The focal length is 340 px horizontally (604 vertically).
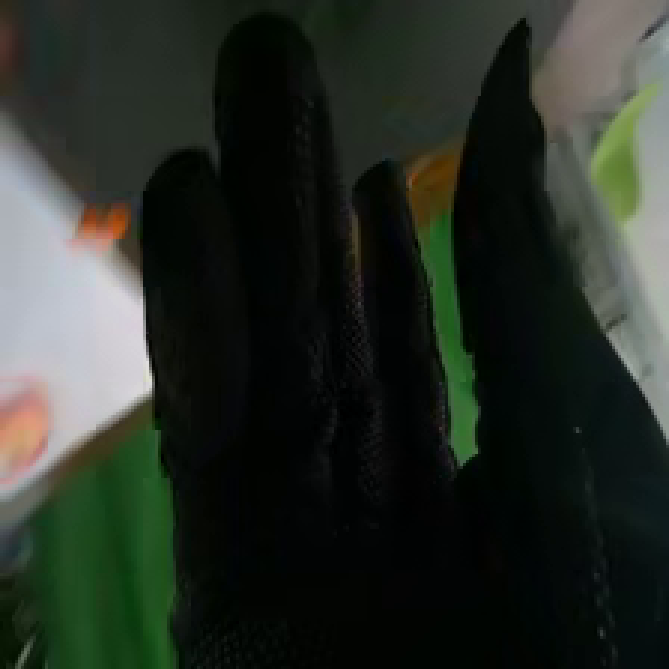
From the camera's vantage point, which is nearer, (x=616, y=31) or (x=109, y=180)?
(x=109, y=180)

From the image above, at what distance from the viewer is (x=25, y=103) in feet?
0.477

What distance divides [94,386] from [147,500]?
3.698ft

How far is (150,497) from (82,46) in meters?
1.349

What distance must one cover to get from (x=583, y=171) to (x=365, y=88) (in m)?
2.957

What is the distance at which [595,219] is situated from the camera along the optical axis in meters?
2.509

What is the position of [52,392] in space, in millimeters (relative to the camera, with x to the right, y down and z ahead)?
(-243, 29, 285)

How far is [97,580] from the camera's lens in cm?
120.1

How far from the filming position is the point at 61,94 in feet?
0.493

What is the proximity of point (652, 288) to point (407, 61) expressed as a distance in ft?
10.439

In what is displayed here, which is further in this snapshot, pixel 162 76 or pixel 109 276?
pixel 109 276

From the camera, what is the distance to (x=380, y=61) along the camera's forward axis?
0.245 meters

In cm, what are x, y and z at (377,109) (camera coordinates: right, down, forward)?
(3.3, -10.3, 27.6)

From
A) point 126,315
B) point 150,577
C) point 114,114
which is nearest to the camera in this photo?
point 114,114

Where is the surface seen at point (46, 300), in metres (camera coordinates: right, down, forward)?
(-0.191, -0.012, 0.219)

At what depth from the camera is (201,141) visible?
205 mm

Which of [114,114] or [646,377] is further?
[646,377]

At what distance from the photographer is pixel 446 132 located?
1.178ft

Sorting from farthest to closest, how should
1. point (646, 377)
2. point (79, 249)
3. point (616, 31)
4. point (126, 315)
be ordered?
1. point (646, 377)
2. point (616, 31)
3. point (126, 315)
4. point (79, 249)

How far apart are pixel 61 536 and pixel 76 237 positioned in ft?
4.571

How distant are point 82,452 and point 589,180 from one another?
311.5 centimetres

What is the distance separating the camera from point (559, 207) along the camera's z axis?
268.6cm

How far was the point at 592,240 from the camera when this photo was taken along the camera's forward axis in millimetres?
2554
